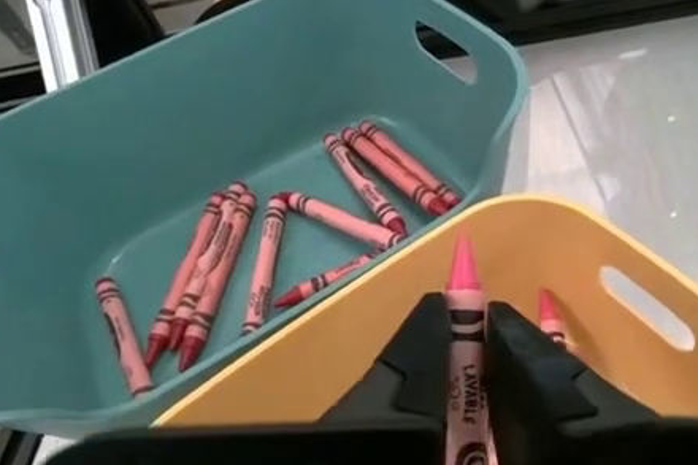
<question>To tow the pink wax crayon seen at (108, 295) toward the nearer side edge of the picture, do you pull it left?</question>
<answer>yes</answer>
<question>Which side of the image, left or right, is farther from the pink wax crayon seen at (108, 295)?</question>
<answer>right</answer>
